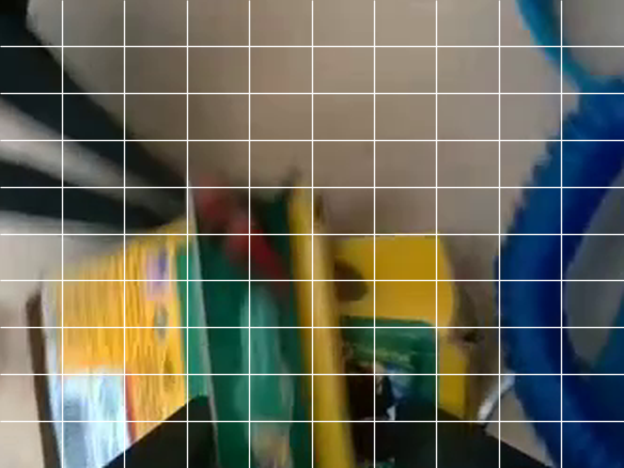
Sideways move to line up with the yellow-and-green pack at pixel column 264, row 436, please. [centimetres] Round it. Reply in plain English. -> The TCP must translate sideways to align with the yellow-and-green pack at pixel column 264, row 436, by 1 cm to the left.
